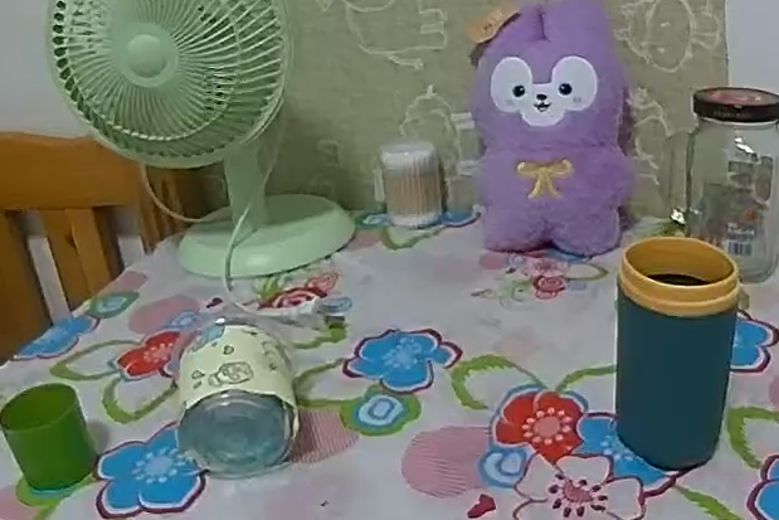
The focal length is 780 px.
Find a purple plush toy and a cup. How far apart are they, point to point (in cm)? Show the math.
Purple plush toy: at (550, 77), depth ≈ 61.4 cm
Cup: at (668, 305), depth ≈ 33.9 cm
Offset in the image plane ≈ 19.2 cm
Depth offset = 61.4 - 33.9 = 27.5 cm
Straight-line distance = sqrt(offset in the image plane^2 + depth offset^2) = sqrt(19.2^2 + 27.5^2) = 33.5 cm
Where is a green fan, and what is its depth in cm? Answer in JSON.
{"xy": [173, 49], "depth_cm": 56.4}
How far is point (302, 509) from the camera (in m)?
0.394
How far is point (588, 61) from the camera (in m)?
0.610
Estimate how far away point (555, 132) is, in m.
0.608
